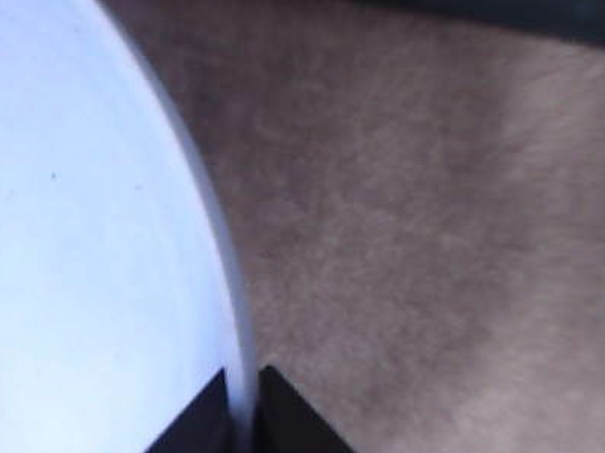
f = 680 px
[request] Find which of the point at [225, 279] and the point at [479, 324] lies farther from the camera.
[reply] point at [479, 324]
[request] Say the depth of the point at [564, 315]. Give it in inches. Leave out the unit.
[reply] 7.6
[request] What is the distance between the camera and the point at [478, 244] in inches? Leave out the unit.
[reply] 7.8
